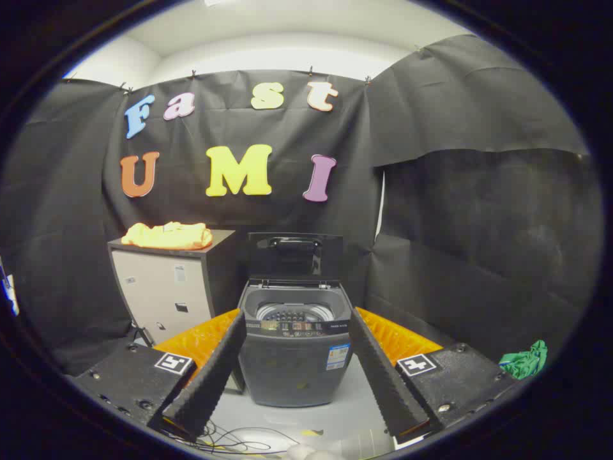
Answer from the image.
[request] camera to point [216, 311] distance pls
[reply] Point [216, 311] sits about 54.4 centimetres away.
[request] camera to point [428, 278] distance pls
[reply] Point [428, 278] sits about 76.6 centimetres away.
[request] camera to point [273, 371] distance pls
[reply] Point [273, 371] sits about 50.2 centimetres away.
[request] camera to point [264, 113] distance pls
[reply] Point [264, 113] sits about 98.7 centimetres away.
